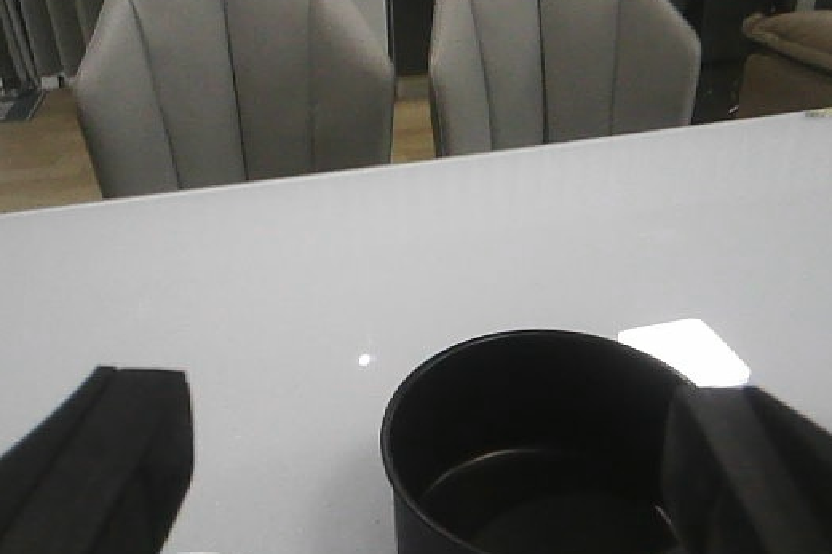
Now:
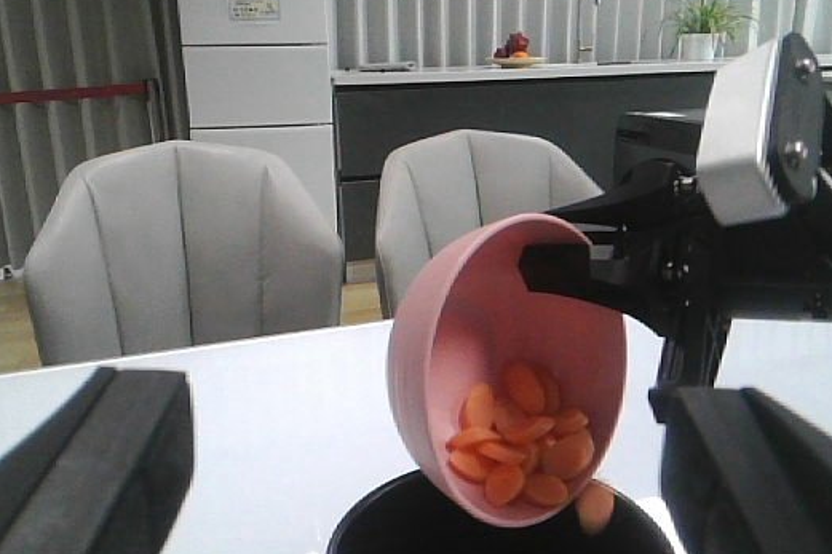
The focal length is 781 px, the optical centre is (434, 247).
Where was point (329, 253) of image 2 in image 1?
[381, 81]
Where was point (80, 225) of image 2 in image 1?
[126, 43]
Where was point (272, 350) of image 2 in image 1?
[323, 188]
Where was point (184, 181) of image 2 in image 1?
out of view
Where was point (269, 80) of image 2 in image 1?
out of view
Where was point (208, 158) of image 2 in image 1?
out of view
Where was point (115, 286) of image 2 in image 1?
[165, 109]
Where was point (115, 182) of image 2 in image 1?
out of view
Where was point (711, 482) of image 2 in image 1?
on the gripper
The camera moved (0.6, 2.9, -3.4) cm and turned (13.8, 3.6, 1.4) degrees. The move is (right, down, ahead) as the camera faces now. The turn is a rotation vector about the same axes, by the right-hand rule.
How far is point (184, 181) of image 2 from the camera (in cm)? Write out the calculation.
Match in image 1: out of view, so can't triangulate
Depth: about 133.0 cm
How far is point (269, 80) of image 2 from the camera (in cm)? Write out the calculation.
Match in image 1: out of view, so can't triangulate
Depth: about 310.9 cm
